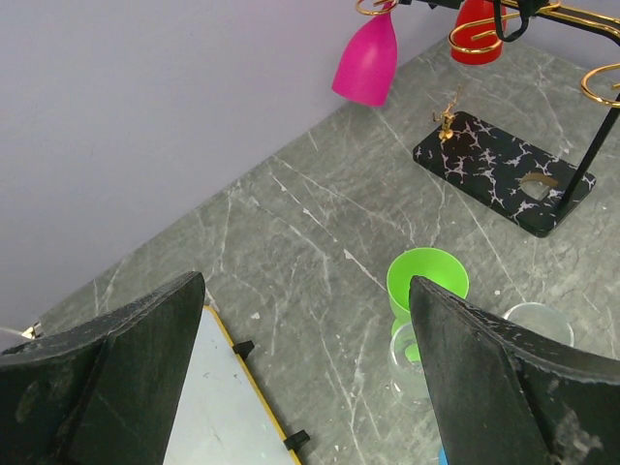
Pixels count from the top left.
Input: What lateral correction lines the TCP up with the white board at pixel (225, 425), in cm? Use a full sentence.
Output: To be in line with the white board at pixel (225, 425), the fingertips should slide 10.6 cm left.
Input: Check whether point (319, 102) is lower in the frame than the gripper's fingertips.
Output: No.
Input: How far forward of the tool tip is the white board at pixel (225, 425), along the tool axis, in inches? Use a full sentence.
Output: Counting only the direction the gripper points, the white board at pixel (225, 425) is ahead of the jaw tips by 1.5 in.
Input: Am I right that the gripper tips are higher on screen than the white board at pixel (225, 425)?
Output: Yes.
